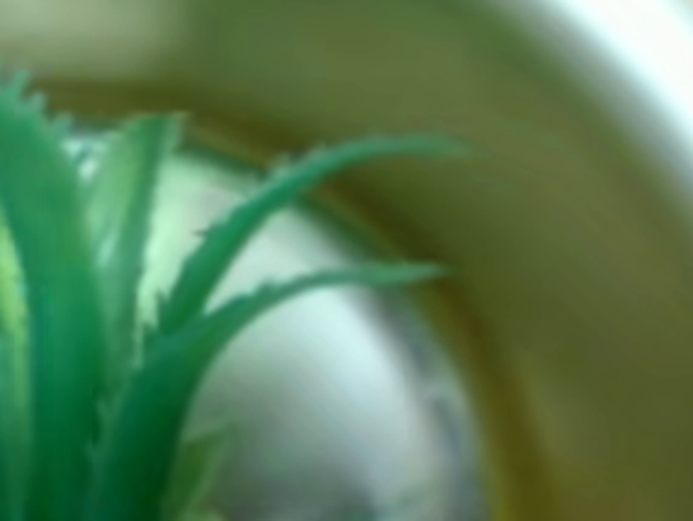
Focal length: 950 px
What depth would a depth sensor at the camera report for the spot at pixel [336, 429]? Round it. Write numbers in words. Fifteen centimetres
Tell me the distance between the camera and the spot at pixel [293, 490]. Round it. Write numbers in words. Fifteen centimetres
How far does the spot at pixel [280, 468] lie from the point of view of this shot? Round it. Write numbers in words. Fifteen centimetres
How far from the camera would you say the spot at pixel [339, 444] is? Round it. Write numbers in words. Fifteen centimetres
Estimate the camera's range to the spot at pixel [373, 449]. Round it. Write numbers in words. Fifteen centimetres
